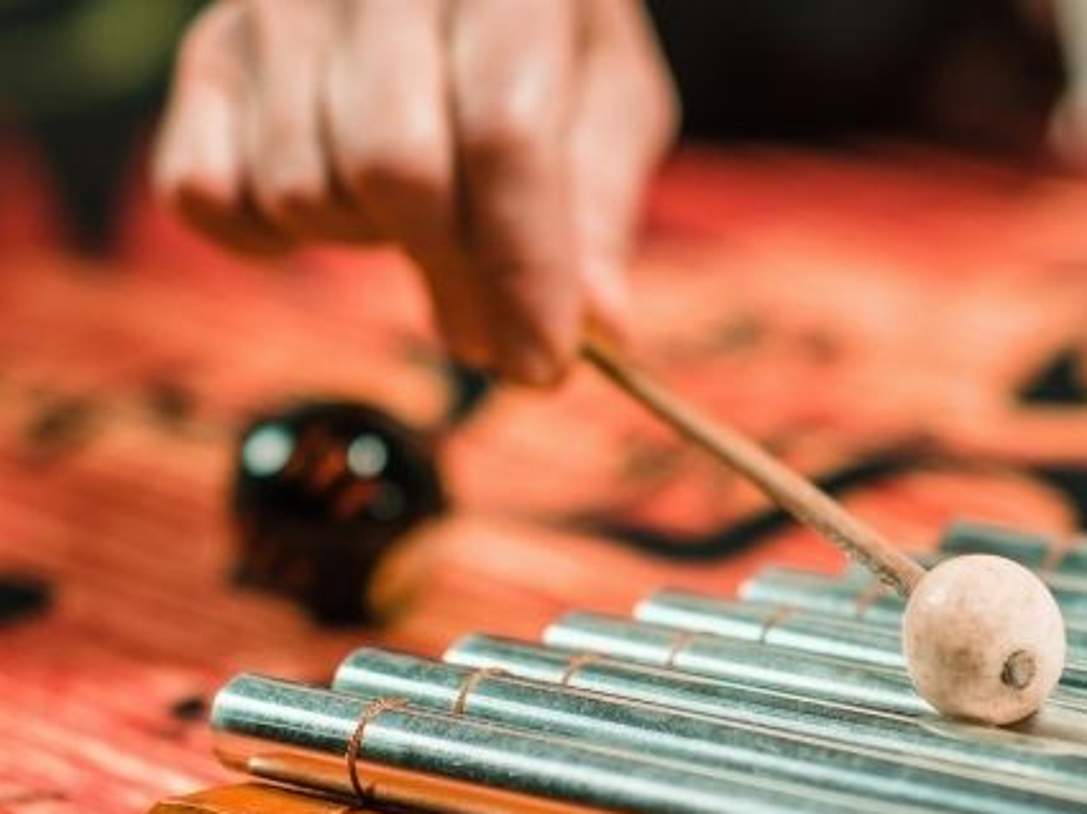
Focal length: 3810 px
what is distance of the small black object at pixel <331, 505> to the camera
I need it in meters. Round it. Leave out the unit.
0.76

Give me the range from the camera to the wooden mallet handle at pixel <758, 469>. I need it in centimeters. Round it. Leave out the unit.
68

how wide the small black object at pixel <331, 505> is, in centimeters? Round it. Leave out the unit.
4

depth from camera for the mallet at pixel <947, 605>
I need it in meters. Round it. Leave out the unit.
0.59

